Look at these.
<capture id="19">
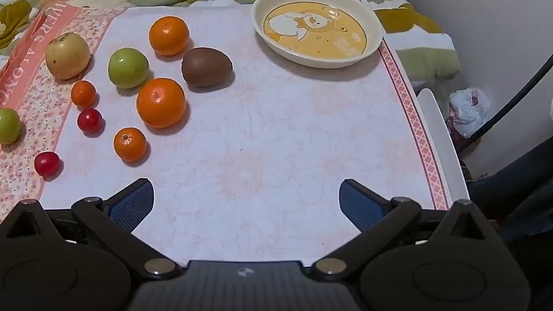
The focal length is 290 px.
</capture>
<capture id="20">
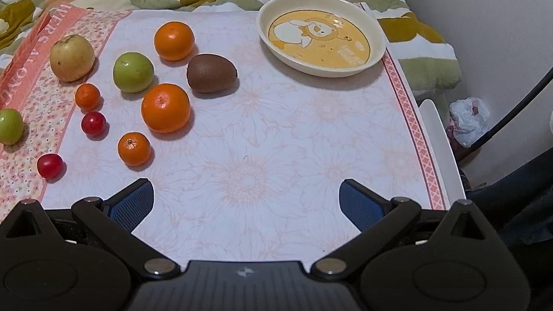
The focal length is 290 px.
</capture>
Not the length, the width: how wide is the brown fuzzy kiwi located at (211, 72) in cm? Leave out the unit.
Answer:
6.4
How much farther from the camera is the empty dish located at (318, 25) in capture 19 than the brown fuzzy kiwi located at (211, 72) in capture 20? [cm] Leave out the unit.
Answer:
8.6
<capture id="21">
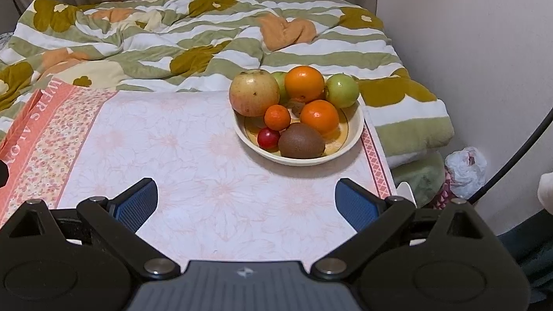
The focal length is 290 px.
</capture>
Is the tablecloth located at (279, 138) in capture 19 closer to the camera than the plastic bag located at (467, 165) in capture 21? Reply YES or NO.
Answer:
YES
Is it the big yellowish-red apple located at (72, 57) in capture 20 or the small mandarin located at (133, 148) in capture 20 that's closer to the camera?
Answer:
small mandarin
